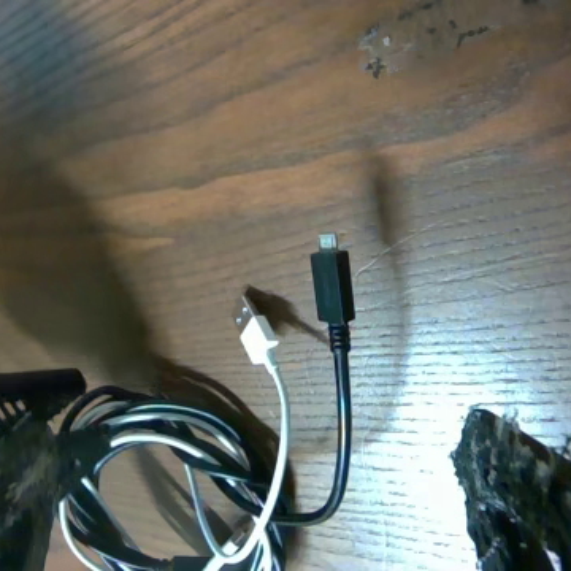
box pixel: not visible
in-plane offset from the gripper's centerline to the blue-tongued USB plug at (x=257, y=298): can't see any blue-tongued USB plug
pre-approach gripper alignment for the black plug at (x=330, y=286): right 0.024 m, up 0.010 m
